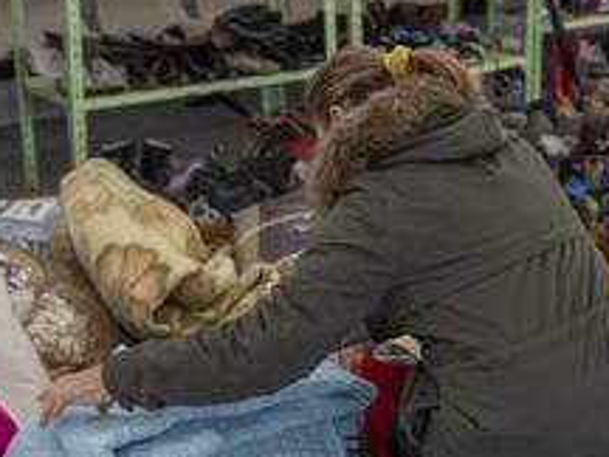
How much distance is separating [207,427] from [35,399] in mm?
558

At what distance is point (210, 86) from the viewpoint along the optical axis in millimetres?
4826

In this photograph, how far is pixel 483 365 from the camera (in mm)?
2061

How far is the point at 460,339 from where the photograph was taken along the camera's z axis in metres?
2.07

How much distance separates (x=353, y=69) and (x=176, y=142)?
359 cm

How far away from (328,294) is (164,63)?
2987 mm

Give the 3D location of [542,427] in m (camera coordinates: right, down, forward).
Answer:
(0.41, 0.34, 2.05)

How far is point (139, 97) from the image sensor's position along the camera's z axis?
469 centimetres

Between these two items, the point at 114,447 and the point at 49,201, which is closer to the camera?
the point at 114,447

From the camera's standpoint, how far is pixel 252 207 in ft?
12.7

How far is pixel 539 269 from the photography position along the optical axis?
206 centimetres

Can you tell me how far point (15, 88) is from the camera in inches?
213

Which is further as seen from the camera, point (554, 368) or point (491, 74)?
point (491, 74)

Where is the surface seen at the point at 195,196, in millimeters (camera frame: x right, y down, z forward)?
(-348, -108, 4115)

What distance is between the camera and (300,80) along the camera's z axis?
5083 mm

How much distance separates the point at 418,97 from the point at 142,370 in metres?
0.65

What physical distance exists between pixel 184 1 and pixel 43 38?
3.08 feet

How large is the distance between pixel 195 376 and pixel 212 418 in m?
0.25

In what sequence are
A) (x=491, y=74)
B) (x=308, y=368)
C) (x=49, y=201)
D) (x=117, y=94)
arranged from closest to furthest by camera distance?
(x=308, y=368)
(x=49, y=201)
(x=117, y=94)
(x=491, y=74)

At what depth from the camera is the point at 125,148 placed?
4528 mm

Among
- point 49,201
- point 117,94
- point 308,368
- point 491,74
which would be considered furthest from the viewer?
point 491,74

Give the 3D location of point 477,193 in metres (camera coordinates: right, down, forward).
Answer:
(0.29, -0.06, 2.03)

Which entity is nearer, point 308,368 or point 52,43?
point 308,368
